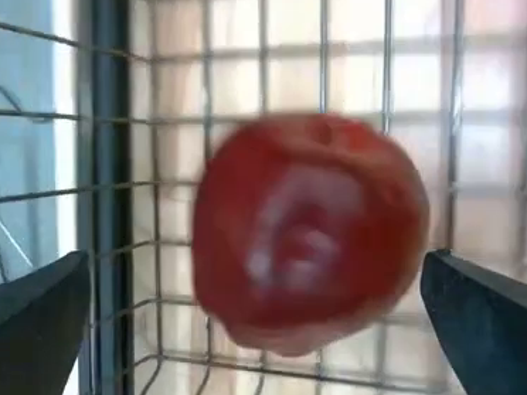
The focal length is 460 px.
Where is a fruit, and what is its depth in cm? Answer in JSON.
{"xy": [306, 232], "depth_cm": 13.0}
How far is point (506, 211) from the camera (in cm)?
17.8
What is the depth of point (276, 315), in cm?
13.7
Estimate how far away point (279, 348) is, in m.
0.152
